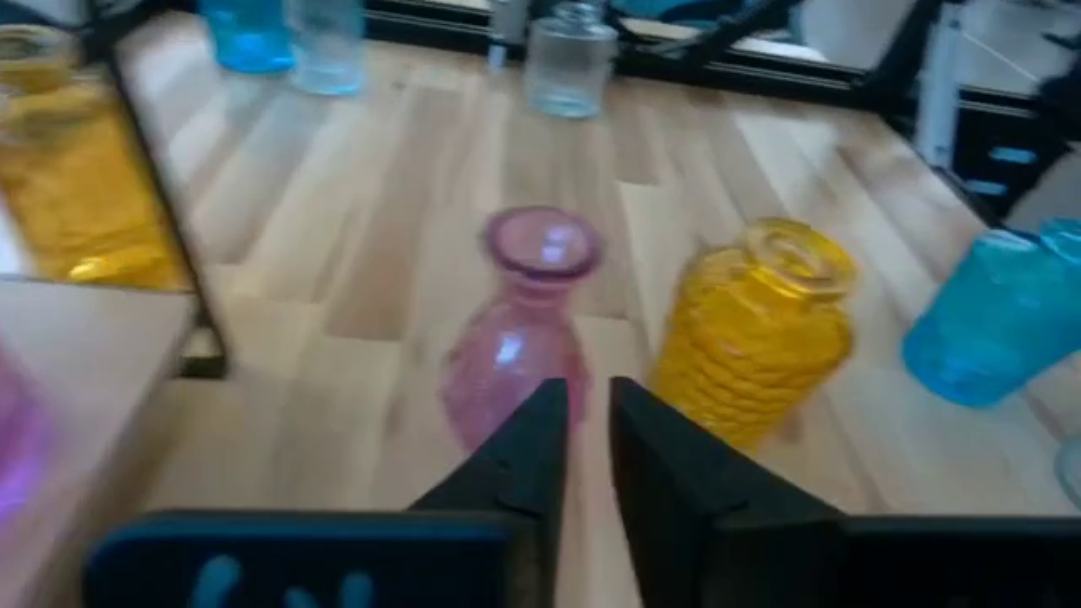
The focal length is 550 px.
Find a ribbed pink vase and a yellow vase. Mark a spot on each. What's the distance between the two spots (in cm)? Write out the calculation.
Ribbed pink vase: at (516, 348), depth ≈ 19.1 cm
Yellow vase: at (760, 330), depth ≈ 20.5 cm
Offset across the image ≈ 9.1 cm
Depth offset = 20.5 - 19.1 = 1.4 cm
Distance = sqrt(offset across the image^2 + depth offset^2) = sqrt(9.1^2 + 1.4^2) = 9.2 cm
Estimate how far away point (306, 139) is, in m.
0.391
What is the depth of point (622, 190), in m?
0.405
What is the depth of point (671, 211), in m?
0.395
